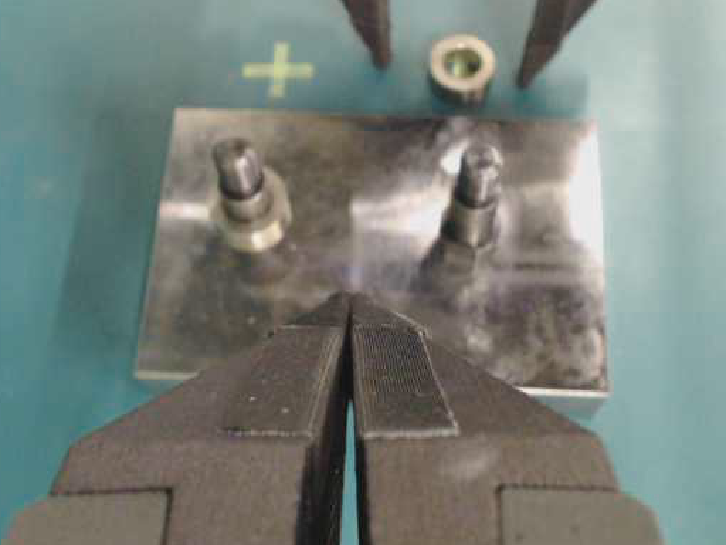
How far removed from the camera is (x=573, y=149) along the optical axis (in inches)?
12.17

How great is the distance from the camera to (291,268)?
0.962 feet

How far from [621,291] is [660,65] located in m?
0.098

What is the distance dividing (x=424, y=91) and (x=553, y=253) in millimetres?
92

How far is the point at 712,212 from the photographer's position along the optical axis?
1.057ft

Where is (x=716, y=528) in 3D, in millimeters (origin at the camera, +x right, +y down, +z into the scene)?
(110, 80, 277)

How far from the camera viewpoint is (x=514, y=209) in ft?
0.984

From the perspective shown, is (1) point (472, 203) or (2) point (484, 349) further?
(2) point (484, 349)

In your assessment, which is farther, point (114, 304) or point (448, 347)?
point (114, 304)

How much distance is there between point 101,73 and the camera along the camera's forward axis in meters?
0.356

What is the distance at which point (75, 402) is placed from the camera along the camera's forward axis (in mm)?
301

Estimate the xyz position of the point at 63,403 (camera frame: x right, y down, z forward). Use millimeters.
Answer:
(-100, 44, 301)

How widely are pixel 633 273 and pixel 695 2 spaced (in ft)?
0.409

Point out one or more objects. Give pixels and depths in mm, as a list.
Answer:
- threaded shaft (475, 195): 253 mm
- collared shaft (244, 195): 259 mm
- metal base plate (350, 259): 294 mm

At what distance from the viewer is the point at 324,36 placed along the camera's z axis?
35.9cm

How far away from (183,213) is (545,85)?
14.6cm

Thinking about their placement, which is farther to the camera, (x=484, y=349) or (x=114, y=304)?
(x=114, y=304)

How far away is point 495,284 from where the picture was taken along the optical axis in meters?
0.289
